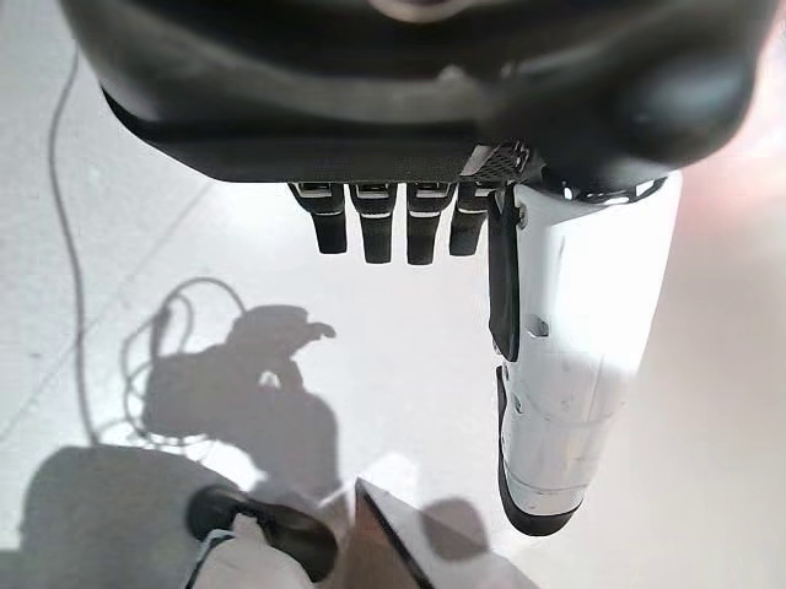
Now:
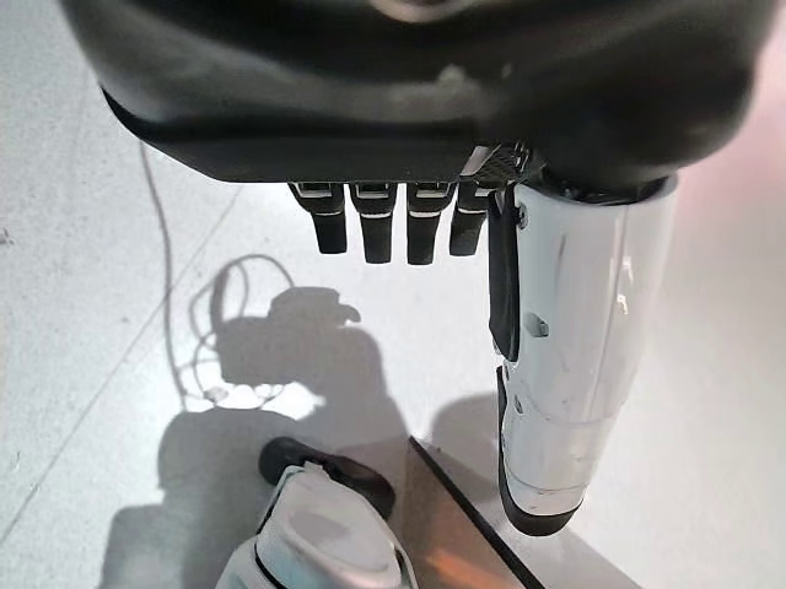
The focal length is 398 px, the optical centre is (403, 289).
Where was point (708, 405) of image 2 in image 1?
[651, 438]
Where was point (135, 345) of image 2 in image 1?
[47, 384]
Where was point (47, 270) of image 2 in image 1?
out of view
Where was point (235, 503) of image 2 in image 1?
[154, 563]
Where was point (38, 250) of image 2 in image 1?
out of view
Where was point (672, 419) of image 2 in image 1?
[618, 452]
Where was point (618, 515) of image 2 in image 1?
[569, 555]
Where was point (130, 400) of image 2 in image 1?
[36, 447]
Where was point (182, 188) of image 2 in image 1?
[114, 212]
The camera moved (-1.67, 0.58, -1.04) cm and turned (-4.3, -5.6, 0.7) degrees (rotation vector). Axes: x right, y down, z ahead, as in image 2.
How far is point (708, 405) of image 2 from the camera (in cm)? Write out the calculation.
In image 1: (651, 438)
Lens distortion: small
Corrected for the turn = (651, 438) rotated by (4.3, 5.6, -0.7) degrees = (703, 410)
Shift in x = 703 - 708 = -5 px, too small to triangulate
Estimated depth ≈ 73.8 cm
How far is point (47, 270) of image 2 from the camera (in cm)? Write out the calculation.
In image 1: out of view, so can't triangulate
Estimated depth ≈ 47.0 cm
